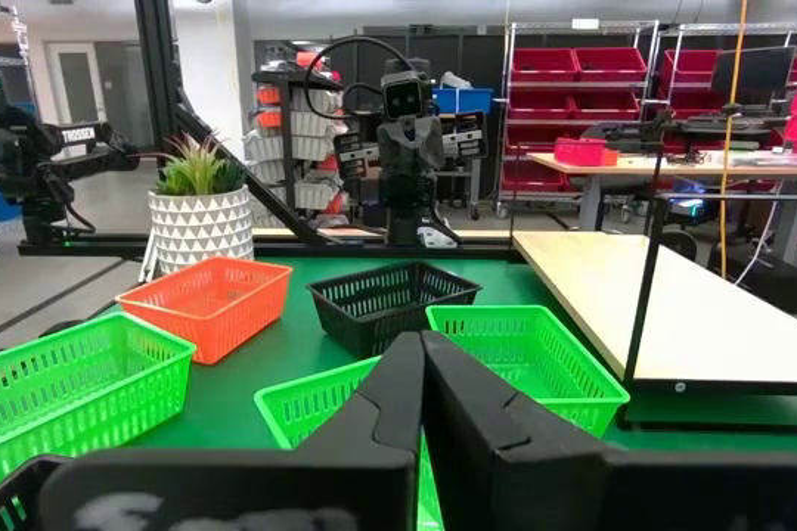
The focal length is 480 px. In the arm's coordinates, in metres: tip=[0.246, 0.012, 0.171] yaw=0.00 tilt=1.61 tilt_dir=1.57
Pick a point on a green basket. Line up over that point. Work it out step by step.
Green basket: pixel (16, 406)
Where the gripper would land: below the picture
Gap right in the picture ≈ -0.281 m
Gap up in the picture ≈ 0.210 m
Picture right, in the arm's axes = (cos(yaw), sin(yaw)) = (cos(0.00), sin(0.00)) = (1.000, 0.000)
Picture up, in the arm's axes = (-sin(yaw), cos(yaw)) = (0.000, 1.000)
Move = gap right * picture right + gap up * picture up = -0.281 * (1.000, 0.000) + 0.210 * (0.000, 1.000) = (-0.281, 0.210) m
New position = tip + move = (0.246, 0.012) + (-0.281, 0.210) = (-0.035, 0.222) m
Length of the move = sqrt((-0.281)^2 + 0.210^2) = 0.351 m
Lined up before the move (within 0.02 m)? 0.351 >= 0.02, so no
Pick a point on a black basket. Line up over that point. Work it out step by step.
Black basket: pixel (371, 303)
Where the gripper would land: below the picture
Gap right in the picture ≈ -0.014 m
Gap up in the picture ≈ 0.409 m
Picture right, in the arm's axes = (cos(yaw), sin(yaw)) = (cos(0.00), sin(0.00)) = (1.000, 0.000)
Picture up, in the arm's axes = (-sin(yaw), cos(yaw)) = (0.000, 1.000)
Move = gap right * picture right + gap up * picture up = -0.014 * (1.000, 0.000) + 0.409 * (0.000, 1.000) = (-0.014, 0.409) m
New position = tip + move = (0.246, 0.012) + (-0.014, 0.409) = (0.232, 0.421) m
Length of the move = sqrt((-0.014)^2 + 0.409^2) = 0.409 m
Lined up before the move (within 0.02 m)? 0.409 >= 0.02, so no
